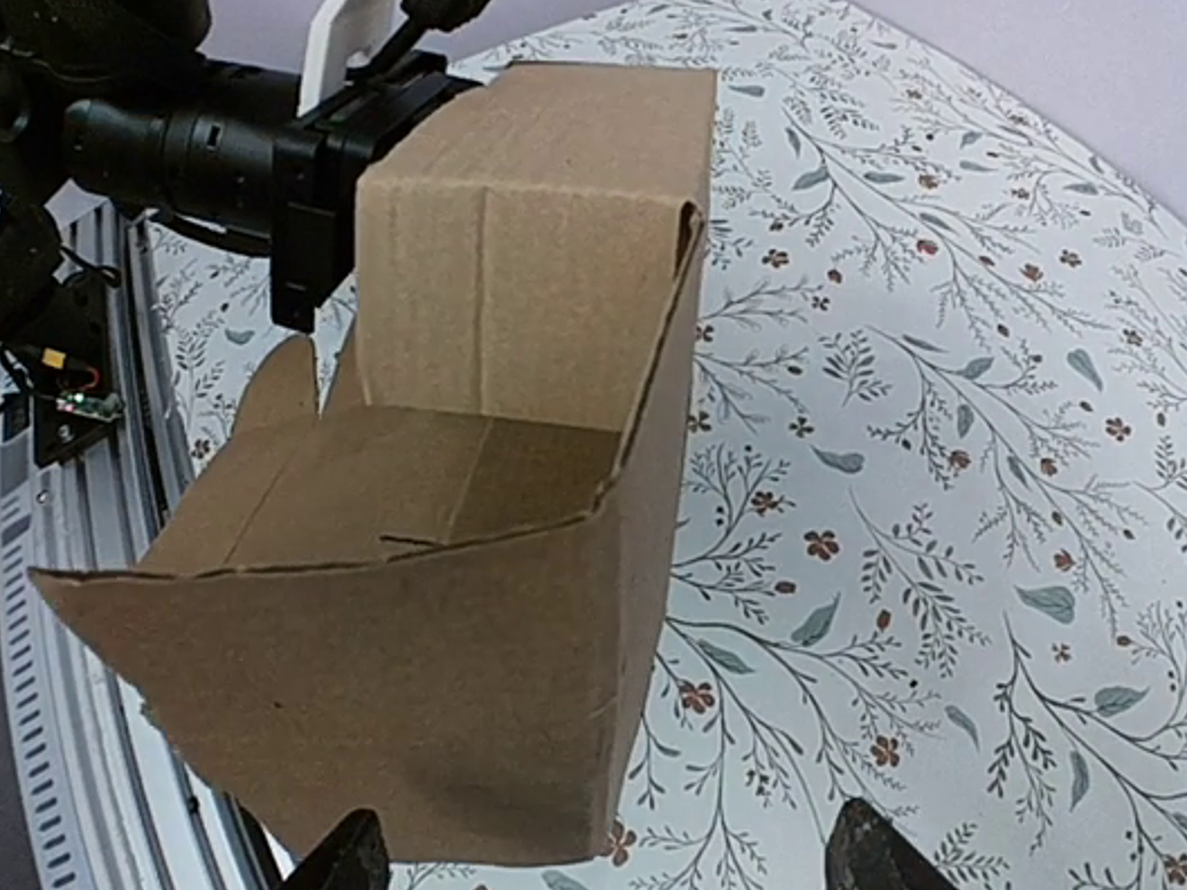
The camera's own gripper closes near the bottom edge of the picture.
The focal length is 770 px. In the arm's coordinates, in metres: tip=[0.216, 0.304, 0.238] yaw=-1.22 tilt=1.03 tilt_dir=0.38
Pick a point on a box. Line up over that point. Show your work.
Box: at (396, 607)
Going straight down, the gripper lands at: (633, 888)
Error right in the image ≈ -0.017 m
Error up in the image ≈ 0.019 m
Image right, in the arm's axes = (cos(yaw), sin(yaw)) = (cos(-1.22), sin(-1.22)) = (0.344, -0.939)
Image up, in the arm's axes = (-sin(yaw), cos(yaw)) = (0.939, 0.344)
Move = error right × image right + error up × image up = -0.017 × (0.344, -0.939) + 0.019 × (0.939, 0.344) = (0.012, 0.022) m
New position = tip + move = (0.216, 0.304) + (0.012, 0.022) = (0.228, 0.326) m
Distance to move = √(0.012² + 0.022²) = 0.025 m
Already lined up (within 0.02 m)? 0.025 ≥ 0.02, so no
